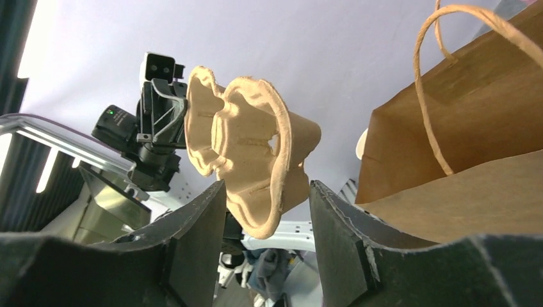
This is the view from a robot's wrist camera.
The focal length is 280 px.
The paper bag at x=483, y=89 is located 9 inches from the end effector's fingertips.
